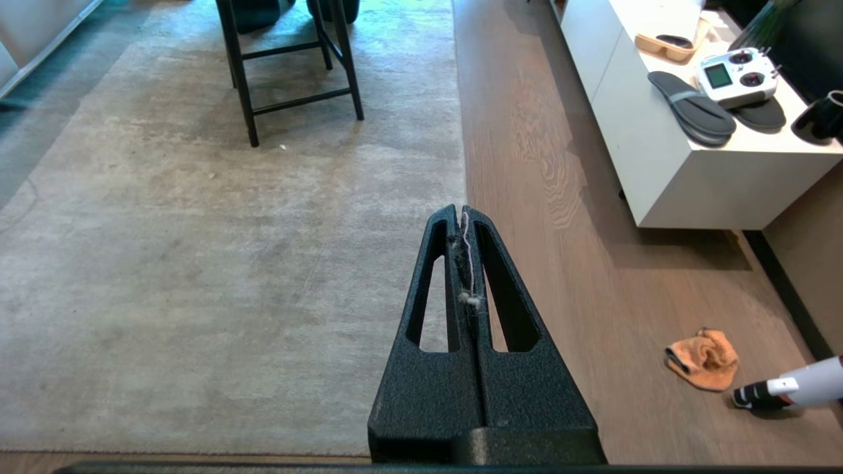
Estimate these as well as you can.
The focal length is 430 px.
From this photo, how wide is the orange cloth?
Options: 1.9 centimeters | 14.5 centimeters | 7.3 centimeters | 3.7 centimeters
14.5 centimeters
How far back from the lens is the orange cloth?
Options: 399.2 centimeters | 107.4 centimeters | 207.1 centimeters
107.4 centimeters
